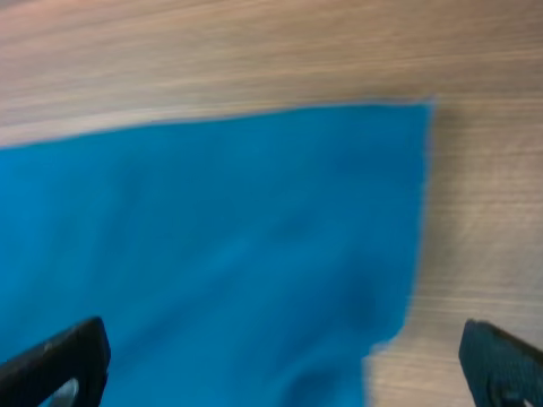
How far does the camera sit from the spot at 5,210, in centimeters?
26.8 cm.
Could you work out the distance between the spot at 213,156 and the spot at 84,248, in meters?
0.106 m.
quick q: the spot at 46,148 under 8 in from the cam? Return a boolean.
False
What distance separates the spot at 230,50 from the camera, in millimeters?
219 mm.
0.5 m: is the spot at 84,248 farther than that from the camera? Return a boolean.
False
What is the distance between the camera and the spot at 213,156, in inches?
8.5 in.
